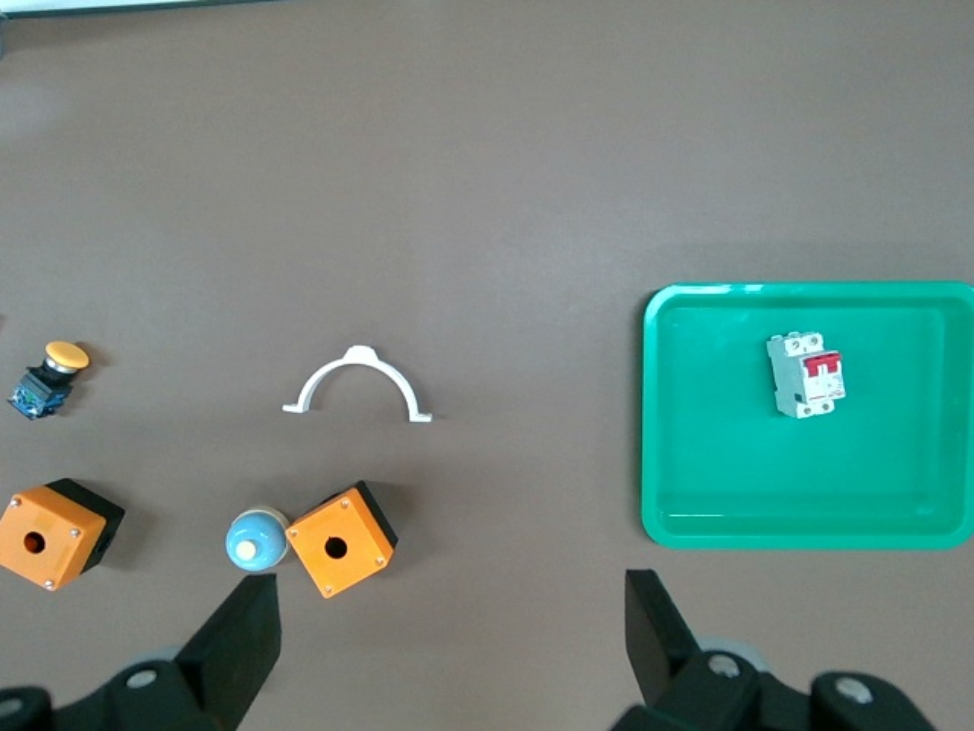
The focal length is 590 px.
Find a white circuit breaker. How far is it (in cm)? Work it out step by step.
Position in the image: (810, 384)
Endpoints: (801, 334), (814, 415)
Apparent size = √((814 - 801)² + (415 - 334)²) = 82 px
Real size ≈ 7.7 cm
Distance = focal length × real size / apparent size = 590 × 7.7 / 82 = 55.4 cm
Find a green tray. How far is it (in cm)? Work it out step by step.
Position in the image: (874, 472)
Endpoints: (808, 284), (808, 547)
Apparent size = 547 - 284 = 263 px
Real size ≈ 26.2 cm
Distance = focal length × real size / apparent size = 590 × 26.2 / 263 = 58.8 cm
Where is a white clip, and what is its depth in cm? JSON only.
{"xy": [359, 354], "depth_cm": 59.7}
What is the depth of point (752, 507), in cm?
60.8
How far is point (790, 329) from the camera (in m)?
0.594
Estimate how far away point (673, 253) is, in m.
0.593
